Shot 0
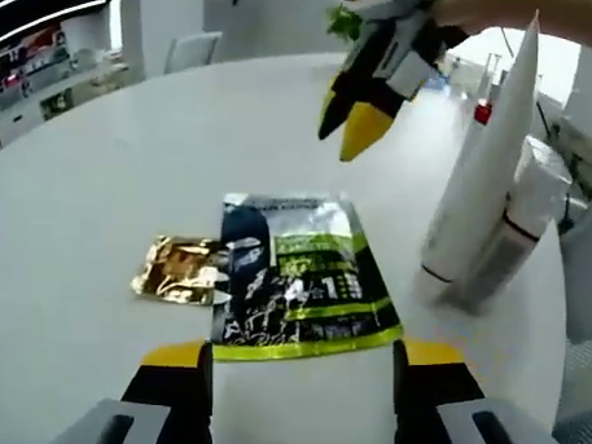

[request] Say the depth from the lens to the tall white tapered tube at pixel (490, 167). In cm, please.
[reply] approximately 10.3 centimetres
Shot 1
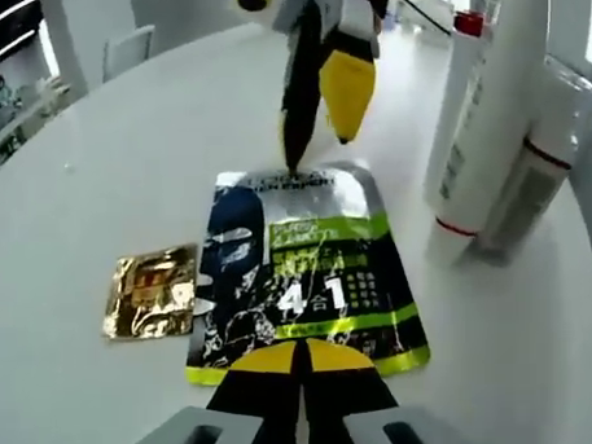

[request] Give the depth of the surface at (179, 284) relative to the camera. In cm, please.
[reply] approximately 15.3 centimetres
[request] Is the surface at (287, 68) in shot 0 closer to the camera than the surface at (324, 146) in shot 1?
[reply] no
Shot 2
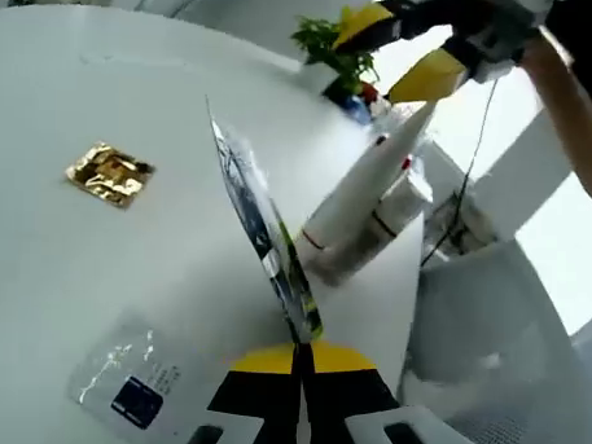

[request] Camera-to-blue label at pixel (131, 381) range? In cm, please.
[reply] approximately 10.6 centimetres
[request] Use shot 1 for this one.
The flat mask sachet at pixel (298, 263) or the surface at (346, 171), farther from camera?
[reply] the surface at (346, 171)
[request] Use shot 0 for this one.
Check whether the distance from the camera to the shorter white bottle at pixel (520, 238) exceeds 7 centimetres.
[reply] yes
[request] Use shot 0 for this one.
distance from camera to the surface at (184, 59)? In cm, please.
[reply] approximately 95.4 centimetres
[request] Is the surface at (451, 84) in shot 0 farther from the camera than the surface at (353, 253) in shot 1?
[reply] yes
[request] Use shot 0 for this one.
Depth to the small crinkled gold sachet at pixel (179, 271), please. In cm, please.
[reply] approximately 18.9 centimetres
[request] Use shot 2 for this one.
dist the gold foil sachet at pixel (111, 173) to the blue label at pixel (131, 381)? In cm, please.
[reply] approximately 16.2 centimetres
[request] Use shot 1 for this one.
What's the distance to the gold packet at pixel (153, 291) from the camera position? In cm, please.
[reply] approximately 15.1 centimetres
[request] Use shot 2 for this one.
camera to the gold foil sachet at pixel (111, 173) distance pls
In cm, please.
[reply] approximately 18.8 centimetres
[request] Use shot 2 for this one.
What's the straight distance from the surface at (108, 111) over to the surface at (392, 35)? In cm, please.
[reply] approximately 28.5 centimetres
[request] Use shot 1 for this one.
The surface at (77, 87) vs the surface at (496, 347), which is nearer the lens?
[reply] the surface at (496, 347)
